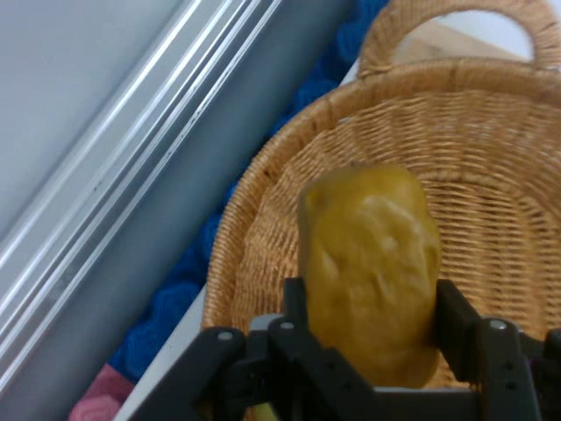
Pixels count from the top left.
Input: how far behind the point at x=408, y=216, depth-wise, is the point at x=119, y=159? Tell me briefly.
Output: 0.336 m.
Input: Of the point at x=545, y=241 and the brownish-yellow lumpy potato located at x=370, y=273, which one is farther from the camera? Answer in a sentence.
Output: The point at x=545, y=241 is more distant.
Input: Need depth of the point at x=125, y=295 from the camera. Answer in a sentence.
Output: That's 0.600 m.
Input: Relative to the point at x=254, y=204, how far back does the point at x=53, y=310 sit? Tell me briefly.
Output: Close to 0.198 m.
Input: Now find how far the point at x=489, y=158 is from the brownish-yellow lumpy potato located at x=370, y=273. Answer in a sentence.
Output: That's roughly 0.210 m.
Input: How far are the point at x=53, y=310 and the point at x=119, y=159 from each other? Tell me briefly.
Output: Somewhere around 0.157 m.
